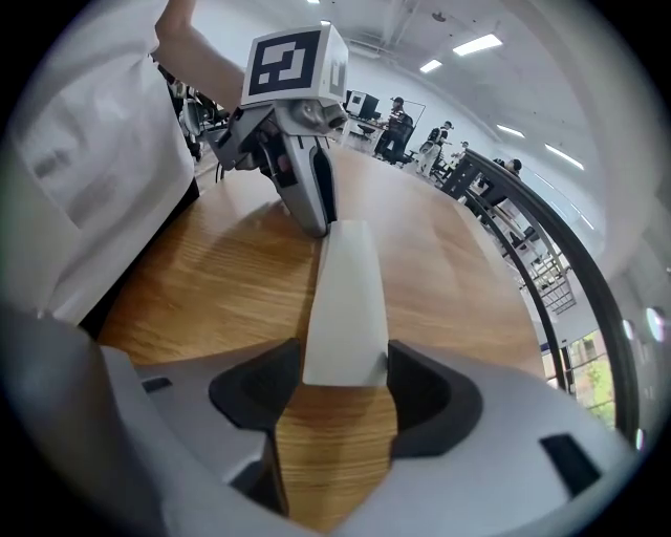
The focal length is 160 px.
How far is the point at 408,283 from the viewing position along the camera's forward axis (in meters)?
0.187

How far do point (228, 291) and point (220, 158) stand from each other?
14.7cm

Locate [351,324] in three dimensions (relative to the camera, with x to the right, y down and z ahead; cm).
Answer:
(0.9, 4.4, 10.9)

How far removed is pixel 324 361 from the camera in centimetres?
9.9

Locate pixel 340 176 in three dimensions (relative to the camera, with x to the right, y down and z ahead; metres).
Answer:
(0.003, -0.186, 0.314)

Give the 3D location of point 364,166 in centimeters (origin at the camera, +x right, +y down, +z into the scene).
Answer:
(7.4, -28.0, 41.2)

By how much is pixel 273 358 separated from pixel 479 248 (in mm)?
521

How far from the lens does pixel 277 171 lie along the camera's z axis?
12.5 cm

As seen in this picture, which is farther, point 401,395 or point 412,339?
point 412,339

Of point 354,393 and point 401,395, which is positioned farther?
point 354,393

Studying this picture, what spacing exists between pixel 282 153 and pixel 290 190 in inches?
1.32

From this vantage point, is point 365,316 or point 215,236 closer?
point 365,316

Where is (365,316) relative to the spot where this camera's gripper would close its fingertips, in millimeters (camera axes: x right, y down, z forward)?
(27, -14, 5)

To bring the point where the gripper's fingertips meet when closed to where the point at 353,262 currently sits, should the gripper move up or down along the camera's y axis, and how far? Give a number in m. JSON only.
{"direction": "up", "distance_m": 0.054}

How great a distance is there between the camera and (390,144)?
7.533ft

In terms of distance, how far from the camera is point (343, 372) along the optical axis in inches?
3.73

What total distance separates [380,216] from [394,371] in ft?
0.768

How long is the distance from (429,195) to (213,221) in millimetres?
562

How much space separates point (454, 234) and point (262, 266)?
0.413m

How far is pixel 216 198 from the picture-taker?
0.177 metres

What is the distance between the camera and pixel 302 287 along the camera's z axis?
142mm

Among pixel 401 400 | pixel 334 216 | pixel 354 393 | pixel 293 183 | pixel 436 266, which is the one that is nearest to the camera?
pixel 401 400

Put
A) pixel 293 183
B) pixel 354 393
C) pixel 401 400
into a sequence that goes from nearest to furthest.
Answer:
pixel 401 400 → pixel 354 393 → pixel 293 183

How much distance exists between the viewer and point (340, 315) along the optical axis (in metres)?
0.112

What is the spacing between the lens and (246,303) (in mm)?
118

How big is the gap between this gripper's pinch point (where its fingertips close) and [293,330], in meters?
0.031

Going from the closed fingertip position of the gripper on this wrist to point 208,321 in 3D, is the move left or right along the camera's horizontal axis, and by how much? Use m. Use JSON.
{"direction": "left", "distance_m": 0.095}
